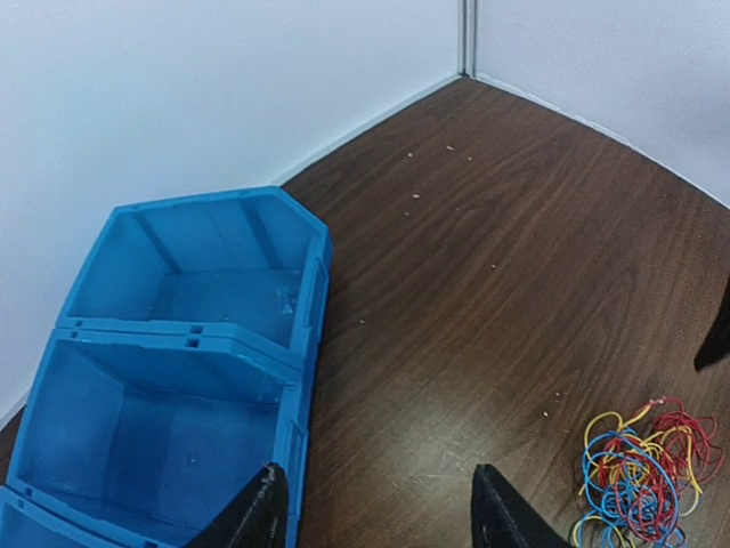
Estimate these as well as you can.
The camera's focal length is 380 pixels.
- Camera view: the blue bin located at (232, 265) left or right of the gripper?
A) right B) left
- B) left
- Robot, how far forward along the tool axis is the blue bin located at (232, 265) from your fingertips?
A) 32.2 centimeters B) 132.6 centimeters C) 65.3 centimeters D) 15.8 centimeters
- A) 32.2 centimeters
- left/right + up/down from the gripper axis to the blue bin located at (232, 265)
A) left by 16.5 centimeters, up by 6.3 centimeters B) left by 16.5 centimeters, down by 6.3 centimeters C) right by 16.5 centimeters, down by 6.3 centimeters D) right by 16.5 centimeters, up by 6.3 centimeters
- B) left by 16.5 centimeters, down by 6.3 centimeters
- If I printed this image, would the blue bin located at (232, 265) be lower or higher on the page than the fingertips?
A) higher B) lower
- A) higher
